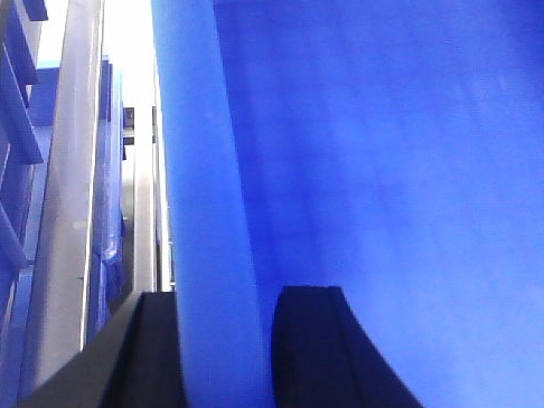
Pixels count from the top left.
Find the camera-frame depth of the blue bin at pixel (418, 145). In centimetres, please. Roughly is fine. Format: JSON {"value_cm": 30}
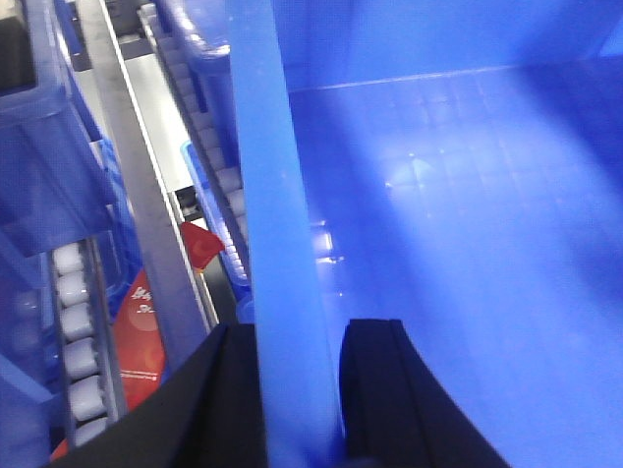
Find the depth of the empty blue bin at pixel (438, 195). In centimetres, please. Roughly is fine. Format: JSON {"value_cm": 32}
